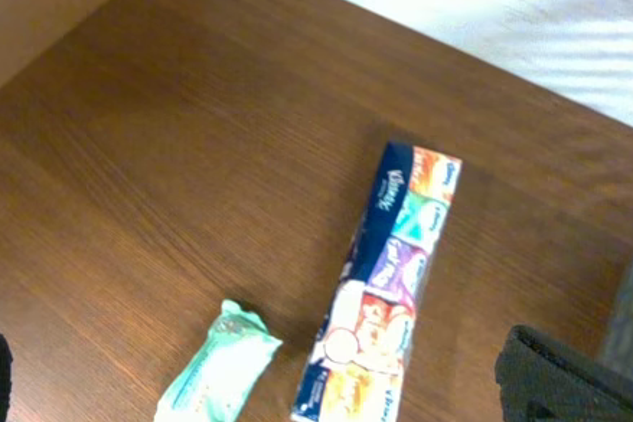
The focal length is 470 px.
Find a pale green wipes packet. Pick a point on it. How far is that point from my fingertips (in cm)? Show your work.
Where the fingertips would meet: pixel (267, 355), depth ≈ 9.5 cm
Pale green wipes packet: pixel (202, 402), depth ≈ 37.2 cm
Forward = object depth - fingertip depth = 37.2 - 9.5 = 27.7 cm
Right of the fingertips ≈ -5.5 cm
Down from the fingertips ≈ 13.6 cm
Straight-line distance = √(forward² + right² + down²) = √(27.7² + (-5.5)² + 13.6²) = 31.3 cm
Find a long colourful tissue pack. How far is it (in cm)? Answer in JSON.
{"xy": [349, 391], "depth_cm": 34.9}
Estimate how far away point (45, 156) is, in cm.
53.4
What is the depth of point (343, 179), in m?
0.51
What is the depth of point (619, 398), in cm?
6.8
